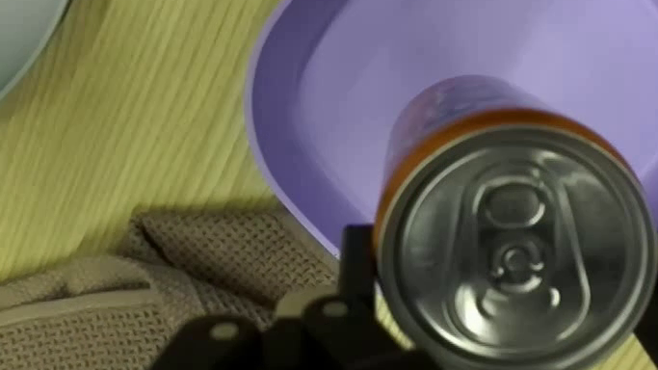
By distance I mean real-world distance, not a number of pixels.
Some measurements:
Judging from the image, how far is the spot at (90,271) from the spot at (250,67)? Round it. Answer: About 12 cm
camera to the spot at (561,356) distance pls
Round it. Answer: About 14 cm
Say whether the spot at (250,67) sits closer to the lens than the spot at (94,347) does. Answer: Yes
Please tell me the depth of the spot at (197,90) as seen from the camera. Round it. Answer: About 32 cm
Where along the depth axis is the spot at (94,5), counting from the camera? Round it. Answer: About 31 cm
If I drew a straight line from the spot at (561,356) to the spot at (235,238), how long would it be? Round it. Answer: About 20 cm
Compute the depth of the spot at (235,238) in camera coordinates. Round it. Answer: About 32 cm
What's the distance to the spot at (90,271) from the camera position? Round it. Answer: About 33 cm
